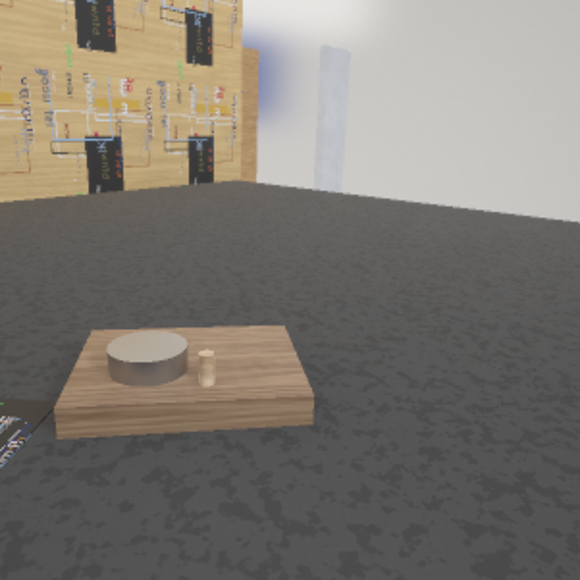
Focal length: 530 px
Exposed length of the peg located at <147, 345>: 1.1 cm
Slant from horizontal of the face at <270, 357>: 0°
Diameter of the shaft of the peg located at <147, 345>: 3.5 cm
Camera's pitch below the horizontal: 18°
